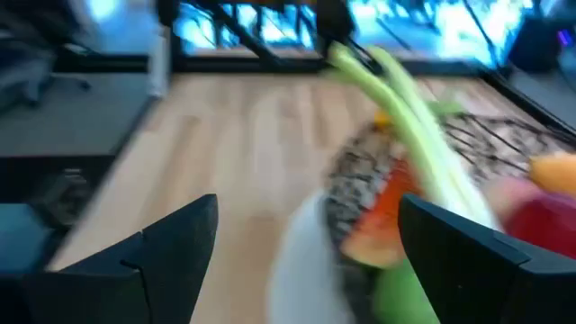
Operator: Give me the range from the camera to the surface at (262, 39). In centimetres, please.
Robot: I'd estimate 67.0 cm.
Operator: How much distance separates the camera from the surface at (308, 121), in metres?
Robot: I'd say 0.538 m.
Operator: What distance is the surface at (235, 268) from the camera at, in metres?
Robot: Roughly 0.309 m.
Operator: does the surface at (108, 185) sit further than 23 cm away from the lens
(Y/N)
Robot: Y
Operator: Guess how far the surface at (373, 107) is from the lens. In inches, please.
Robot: It's 22.9 in away.
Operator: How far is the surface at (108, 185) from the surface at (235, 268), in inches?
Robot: Estimated: 8.7 in.
